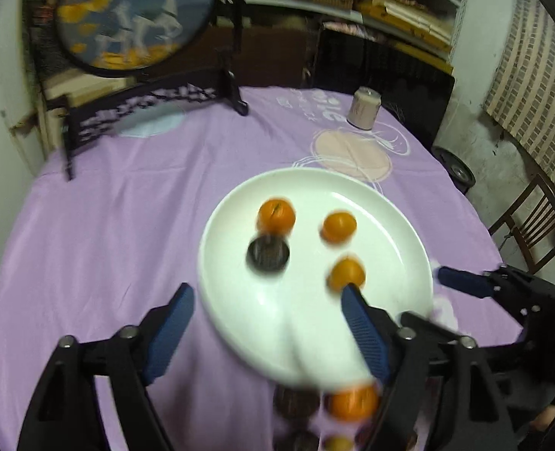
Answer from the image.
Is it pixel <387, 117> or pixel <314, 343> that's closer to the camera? Comparing pixel <387, 117> and pixel <314, 343>, the smaller distance from the camera belongs to pixel <314, 343>.
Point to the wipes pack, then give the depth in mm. No wipes pack in view, so I can't say.
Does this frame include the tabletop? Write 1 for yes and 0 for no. 1
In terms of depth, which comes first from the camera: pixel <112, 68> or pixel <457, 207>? Between pixel <112, 68> and pixel <457, 207>, the lens is nearest to pixel <112, 68>.
